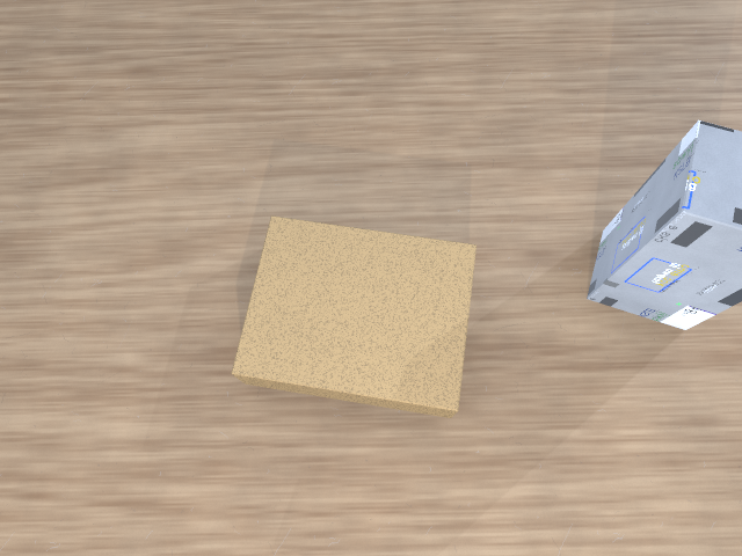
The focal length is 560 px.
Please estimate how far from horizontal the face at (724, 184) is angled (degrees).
0°
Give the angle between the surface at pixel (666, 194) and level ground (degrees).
90°
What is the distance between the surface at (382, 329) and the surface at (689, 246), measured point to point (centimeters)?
19.0 cm
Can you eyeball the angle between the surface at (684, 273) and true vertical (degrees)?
0°
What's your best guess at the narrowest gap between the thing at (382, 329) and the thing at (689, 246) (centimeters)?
9.1 cm
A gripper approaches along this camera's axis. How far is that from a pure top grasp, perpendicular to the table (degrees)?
20°
